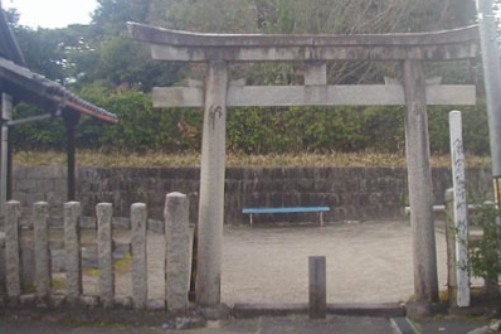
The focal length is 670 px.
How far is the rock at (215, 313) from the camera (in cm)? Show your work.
Opposite edges: (197, 312), (230, 309)
Physical size ≈ 39.6 cm
Size in the image = √((230 - 197)² + (312 - 309)²) = 33 px
Depth = focal length · physical size / size in the image = 670 · 39.6 / 33 = 804.0 cm
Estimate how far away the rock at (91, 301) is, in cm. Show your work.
Opposite edges: (81, 300), (99, 300)
Physical size ≈ 22.3 cm
Size in the image = 99 - 81 = 18 px
Depth = focal length · physical size / size in the image = 670 · 22.3 / 18 = 830.1 cm
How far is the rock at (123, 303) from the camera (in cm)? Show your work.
Opposite edges: (114, 301), (133, 302)
Physical size ≈ 22.1 cm
Size in the image = √((133 - 114)² + (302 - 301)²) = 19 px
Depth = focal length · physical size / size in the image = 670 · 22.1 / 19 = 779.3 cm
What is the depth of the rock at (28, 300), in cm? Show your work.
Opposite edges: (19, 300), (39, 300)
Physical size ≈ 24.3 cm
Size in the image = 39 - 19 = 20 px
Depth = focal length · physical size / size in the image = 670 · 24.3 / 20 = 814.0 cm
